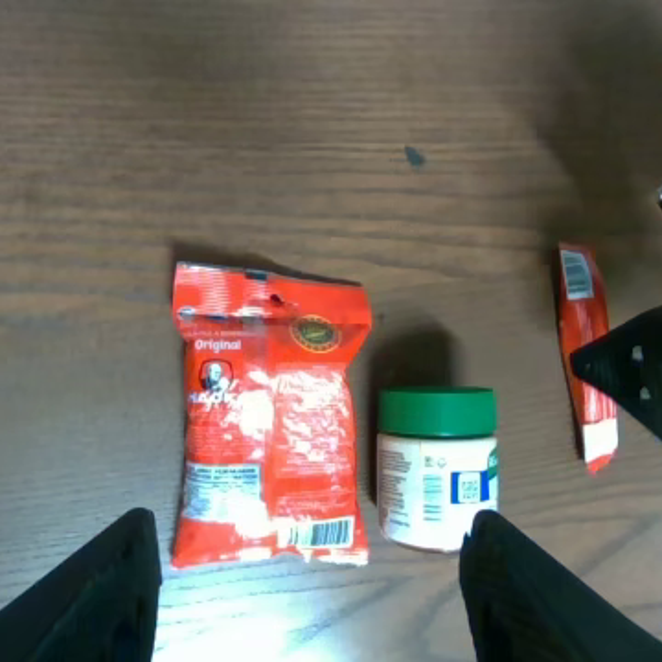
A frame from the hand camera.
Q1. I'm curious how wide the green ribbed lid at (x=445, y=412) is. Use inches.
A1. around 1.0 inches

